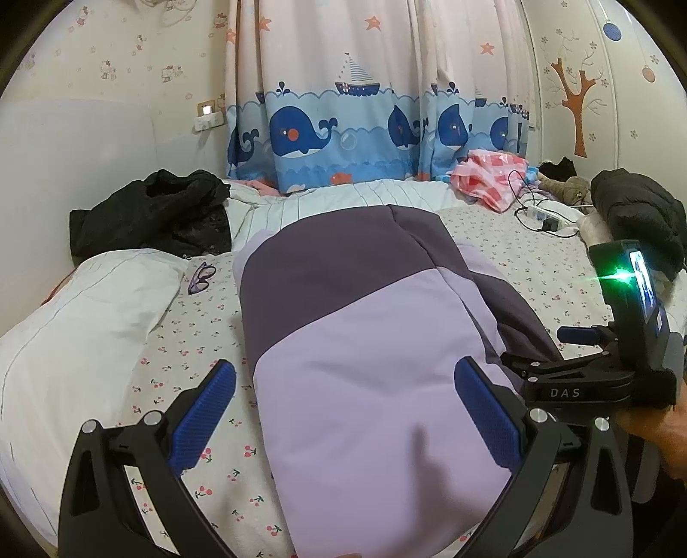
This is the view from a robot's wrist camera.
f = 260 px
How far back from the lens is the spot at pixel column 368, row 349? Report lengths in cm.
17.3 centimeters, roughly.

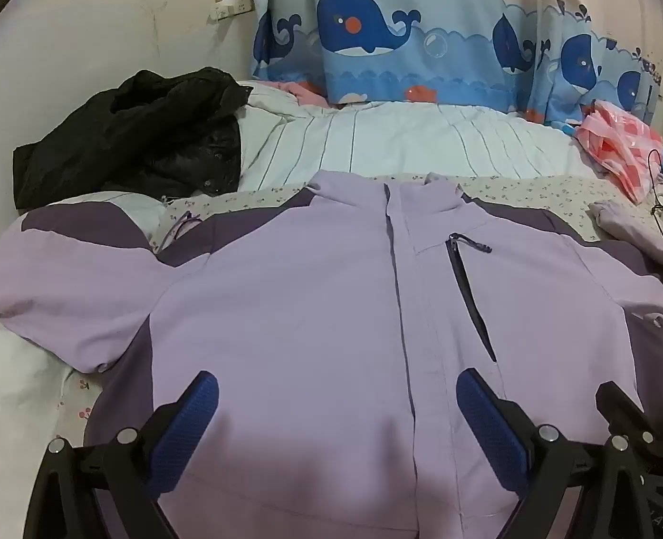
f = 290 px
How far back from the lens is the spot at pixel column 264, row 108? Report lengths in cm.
62.6 centimeters, roughly.

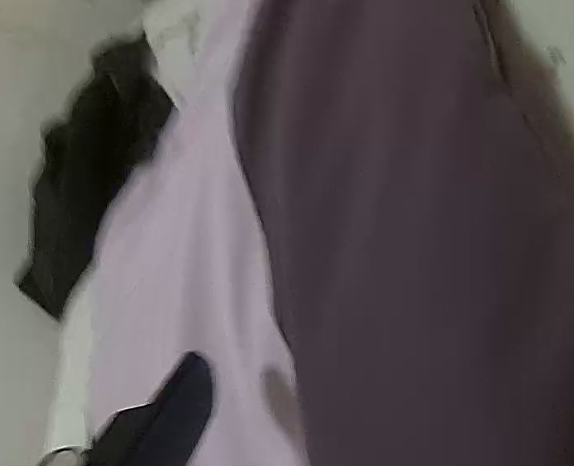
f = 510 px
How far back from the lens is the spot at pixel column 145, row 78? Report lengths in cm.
89.5 centimeters, roughly.

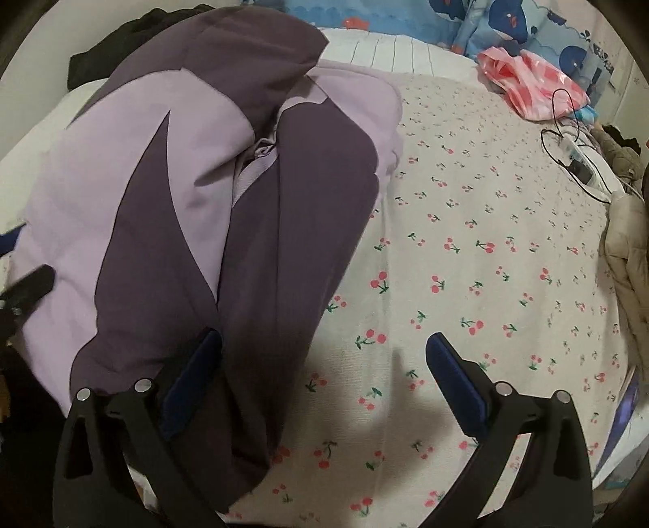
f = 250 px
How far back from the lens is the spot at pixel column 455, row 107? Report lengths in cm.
35.2 centimeters, roughly.

